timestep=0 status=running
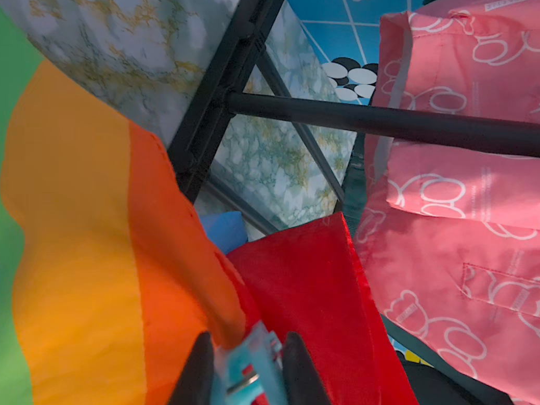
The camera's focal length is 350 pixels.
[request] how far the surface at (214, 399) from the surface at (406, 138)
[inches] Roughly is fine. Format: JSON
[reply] {"value_in": 9}
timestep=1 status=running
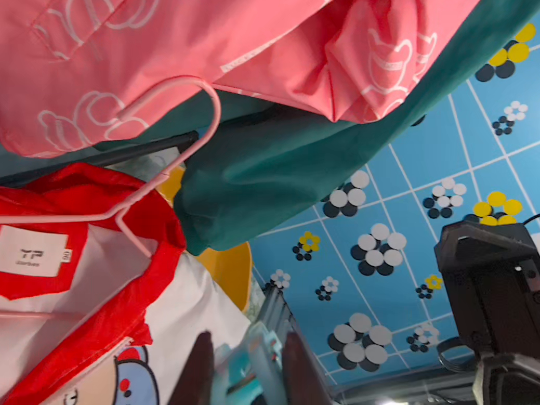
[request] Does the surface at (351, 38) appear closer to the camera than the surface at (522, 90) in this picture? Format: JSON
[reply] {"value": true}
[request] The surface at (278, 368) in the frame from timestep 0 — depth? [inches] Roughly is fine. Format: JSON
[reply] {"value_in": 4}
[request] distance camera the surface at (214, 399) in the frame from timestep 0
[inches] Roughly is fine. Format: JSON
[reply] {"value_in": 3}
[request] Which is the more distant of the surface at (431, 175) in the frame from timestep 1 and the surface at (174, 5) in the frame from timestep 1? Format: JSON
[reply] {"value": "surface at (431, 175) in the frame from timestep 1"}
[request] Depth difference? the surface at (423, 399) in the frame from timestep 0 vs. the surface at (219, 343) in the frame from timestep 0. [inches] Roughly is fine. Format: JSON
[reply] {"value_in": 10}
